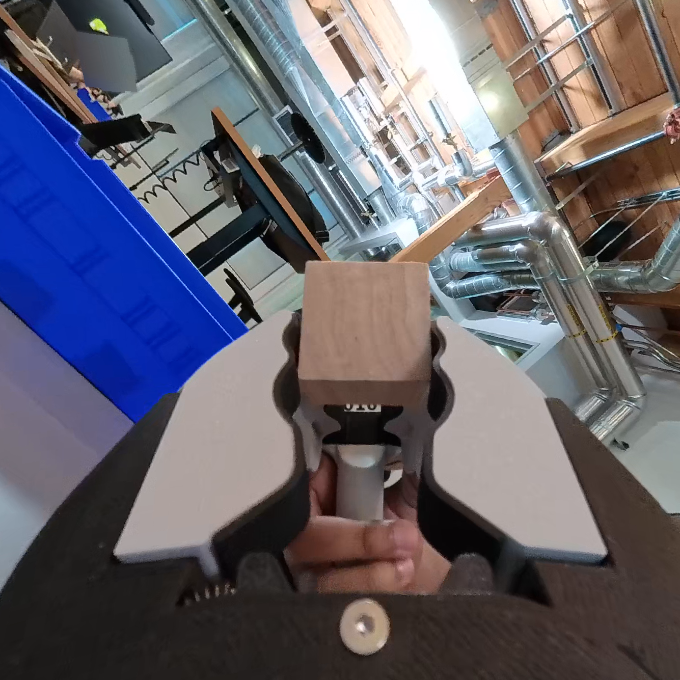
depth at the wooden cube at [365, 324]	0.119 metres
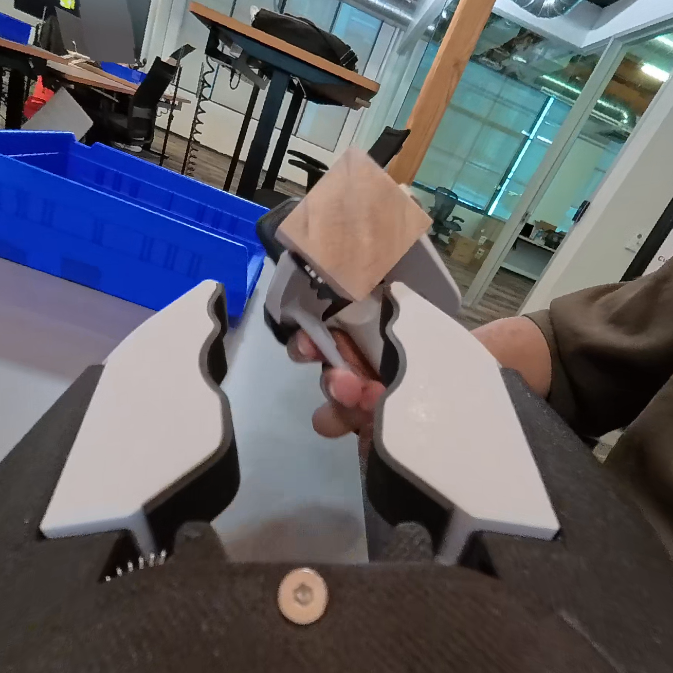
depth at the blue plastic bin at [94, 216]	0.357 metres
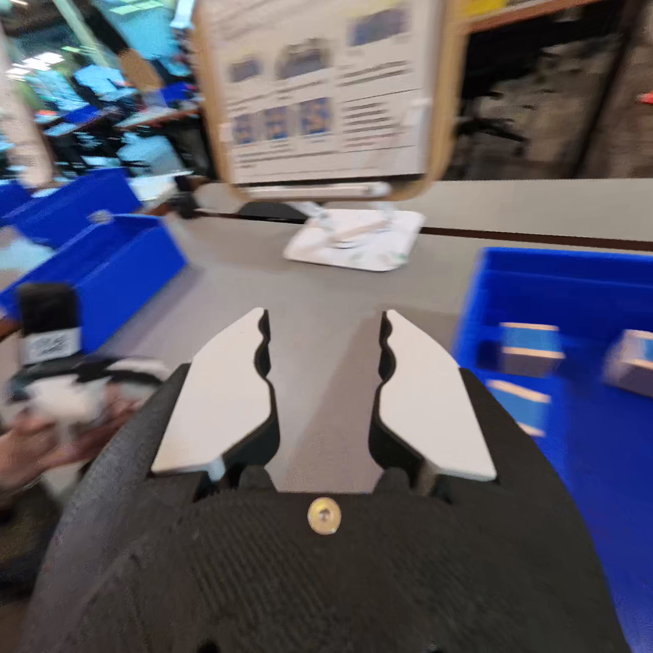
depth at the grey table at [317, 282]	0.462 metres
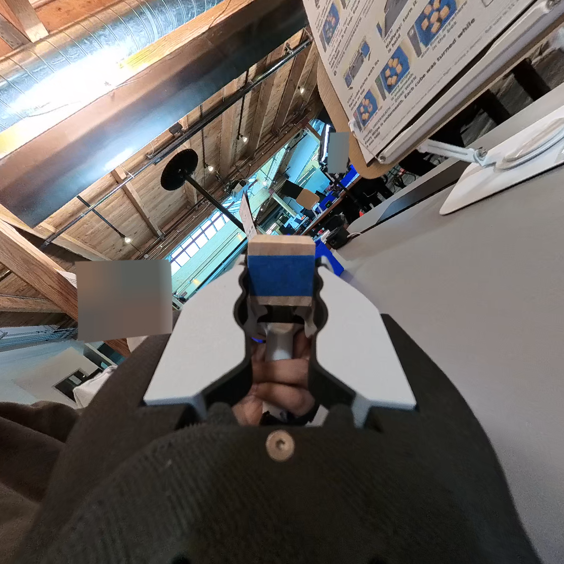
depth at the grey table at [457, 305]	0.234 metres
